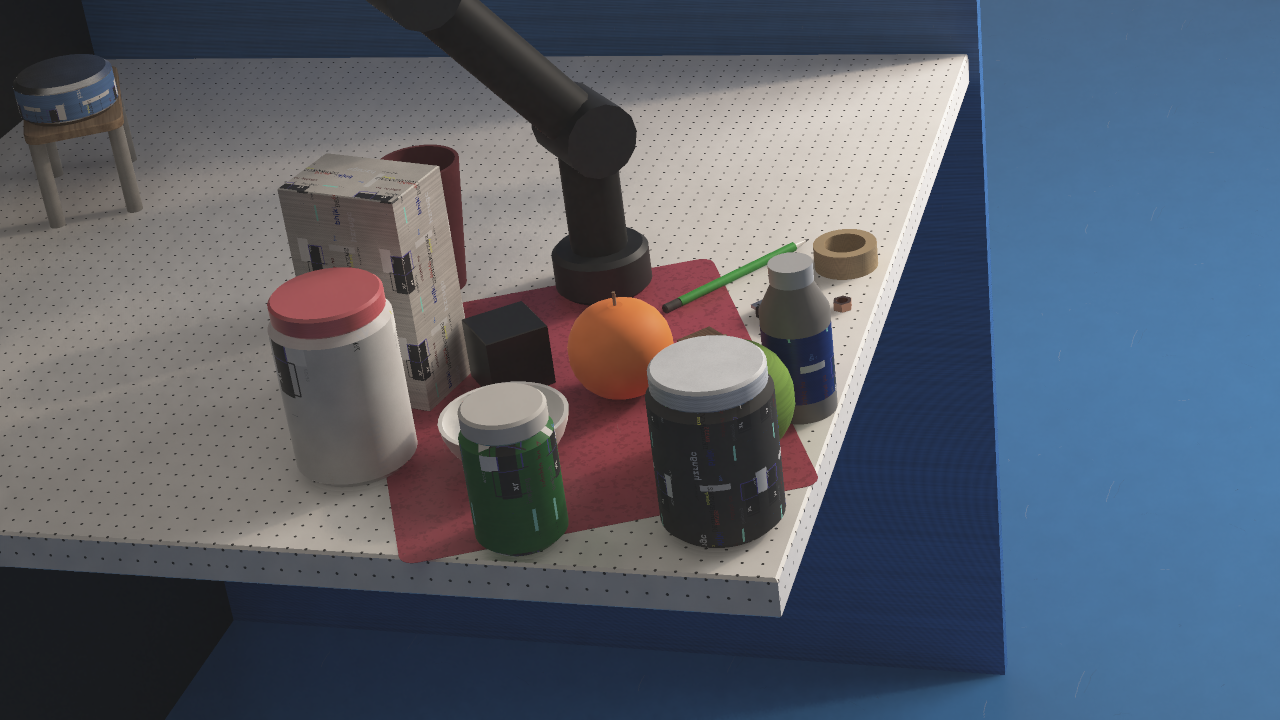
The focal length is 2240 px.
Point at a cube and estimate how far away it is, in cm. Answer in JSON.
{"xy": [508, 346], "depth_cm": 157.9}
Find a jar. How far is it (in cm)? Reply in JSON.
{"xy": [341, 377], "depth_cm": 146.9}
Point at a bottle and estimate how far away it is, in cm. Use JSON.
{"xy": [800, 334], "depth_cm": 148.7}
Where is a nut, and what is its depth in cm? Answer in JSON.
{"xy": [842, 304], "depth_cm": 165.0}
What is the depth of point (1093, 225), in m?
3.302
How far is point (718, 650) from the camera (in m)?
2.489
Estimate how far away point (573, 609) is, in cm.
251.4
